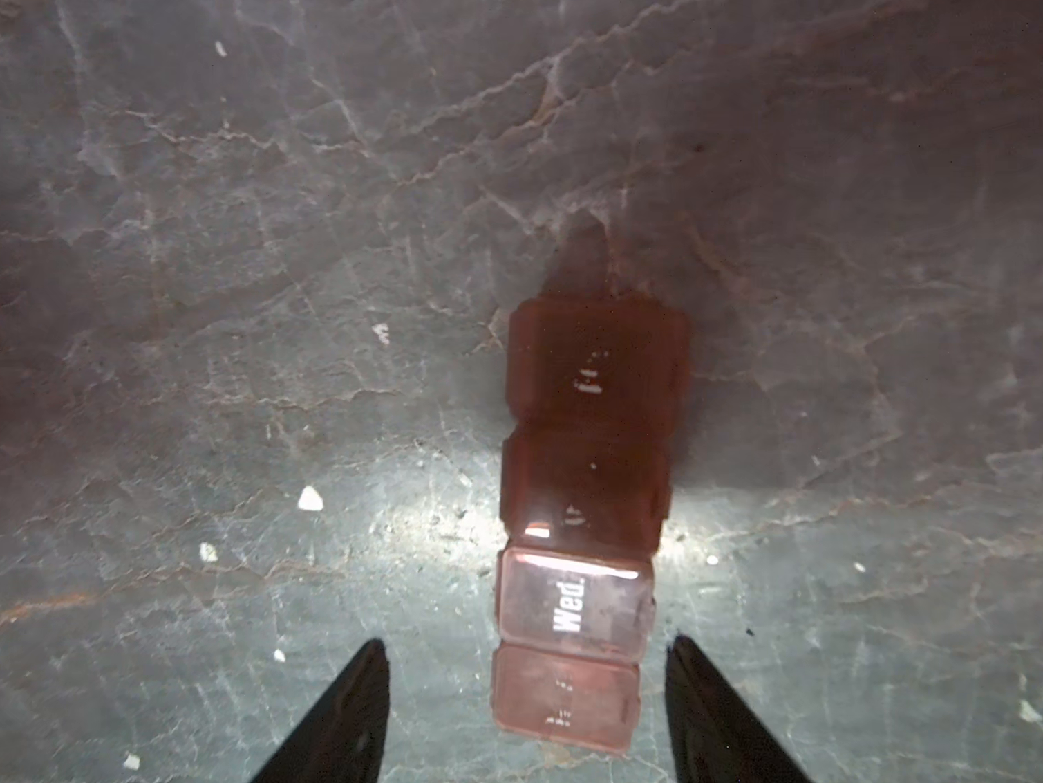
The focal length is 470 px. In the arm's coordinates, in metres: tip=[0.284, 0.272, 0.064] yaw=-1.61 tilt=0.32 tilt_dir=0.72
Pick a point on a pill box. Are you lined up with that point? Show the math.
Pill box: at (575, 530)
Where the gripper would land: (540, 589)
Error right in the image ≈ 0.008 m
Error up in the image ≈ 0.016 m
Image right, in the arm's axes = (cos(yaw), sin(yaw)) = (cos(-1.61), sin(-1.61)) = (-0.039, -0.999)
Image up, in the arm's axes = (-sin(yaw), cos(yaw)) = (0.999, -0.039)
Move = error right × image right + error up × image up = 0.008 × (-0.039, -0.999) + 0.016 × (0.999, -0.039) = (0.016, -0.009) m
New position = tip + move = (0.284, 0.272) + (0.016, -0.009) = (0.300, 0.263) m
Distance to move = √(0.016² + (-0.009)²) = 0.018 m
Lined up (within 0.02 m)? 0.018 < 0.02, so yes
